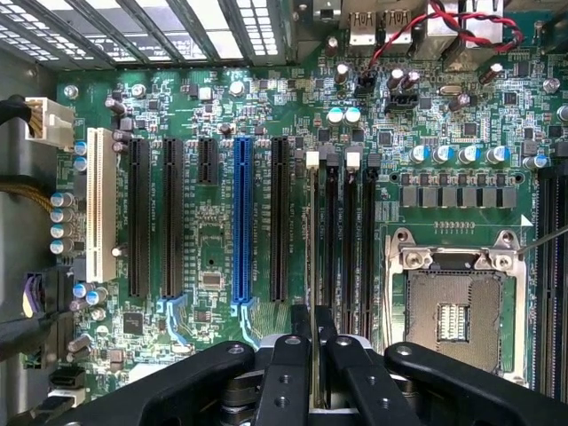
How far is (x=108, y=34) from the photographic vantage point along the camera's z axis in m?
0.17

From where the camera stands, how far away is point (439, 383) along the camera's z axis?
0.09 meters

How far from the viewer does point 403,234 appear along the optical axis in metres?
0.19

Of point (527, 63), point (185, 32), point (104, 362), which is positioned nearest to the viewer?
point (185, 32)

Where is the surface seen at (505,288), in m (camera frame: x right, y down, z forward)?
(0.122, 0.039, 0.190)

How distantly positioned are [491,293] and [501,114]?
99 mm

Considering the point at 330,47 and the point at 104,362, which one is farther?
the point at 104,362

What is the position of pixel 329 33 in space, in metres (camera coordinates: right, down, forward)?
(0.025, -0.101, 0.191)

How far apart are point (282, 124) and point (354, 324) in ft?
0.39

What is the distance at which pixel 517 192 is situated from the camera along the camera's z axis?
19.0 cm

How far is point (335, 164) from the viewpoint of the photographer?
179 millimetres

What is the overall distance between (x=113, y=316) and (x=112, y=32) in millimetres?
156

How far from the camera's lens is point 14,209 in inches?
7.44

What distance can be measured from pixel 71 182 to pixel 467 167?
22.9cm

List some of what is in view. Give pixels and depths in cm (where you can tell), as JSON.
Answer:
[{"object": "CPU socket", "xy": [452, 310], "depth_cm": 19.1}, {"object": "motherboard", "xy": [213, 258], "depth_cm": 20.3}, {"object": "ram", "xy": [315, 376]}]

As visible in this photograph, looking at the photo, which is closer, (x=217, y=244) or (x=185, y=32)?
(x=185, y=32)

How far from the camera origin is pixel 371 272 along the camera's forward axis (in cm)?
19.1

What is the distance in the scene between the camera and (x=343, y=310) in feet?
0.64
